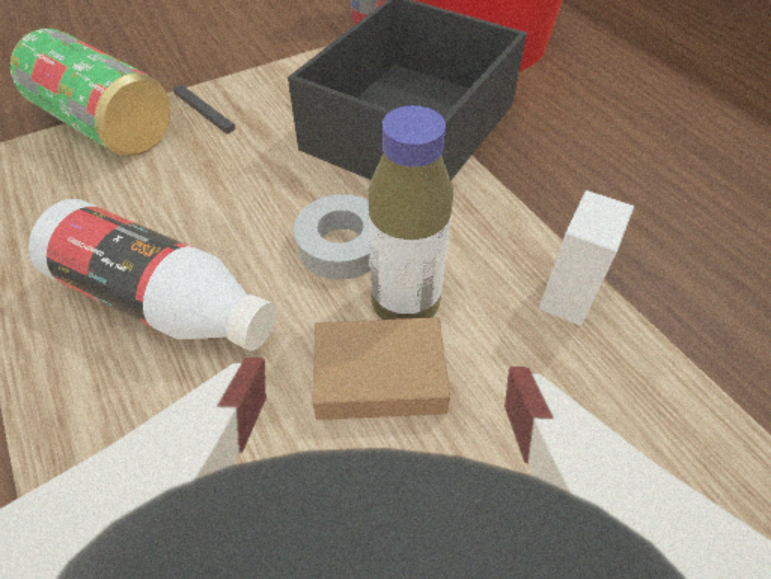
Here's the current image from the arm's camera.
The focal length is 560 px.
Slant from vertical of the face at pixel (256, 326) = 2°
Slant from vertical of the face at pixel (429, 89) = 90°
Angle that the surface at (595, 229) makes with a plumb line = 90°
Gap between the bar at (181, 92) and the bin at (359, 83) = 6.3 cm
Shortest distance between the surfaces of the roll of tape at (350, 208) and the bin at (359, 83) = 3.7 cm
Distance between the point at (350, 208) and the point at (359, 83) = 16.2 cm
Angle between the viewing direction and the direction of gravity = 38°
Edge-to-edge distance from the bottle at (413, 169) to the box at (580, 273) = 6.4 cm
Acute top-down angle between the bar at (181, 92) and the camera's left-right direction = 46°
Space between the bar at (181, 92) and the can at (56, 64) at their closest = 3.2 cm
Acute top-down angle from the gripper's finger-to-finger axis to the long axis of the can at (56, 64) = 35°
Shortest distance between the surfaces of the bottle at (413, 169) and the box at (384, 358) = 0.8 cm
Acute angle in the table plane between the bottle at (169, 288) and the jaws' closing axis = 25°
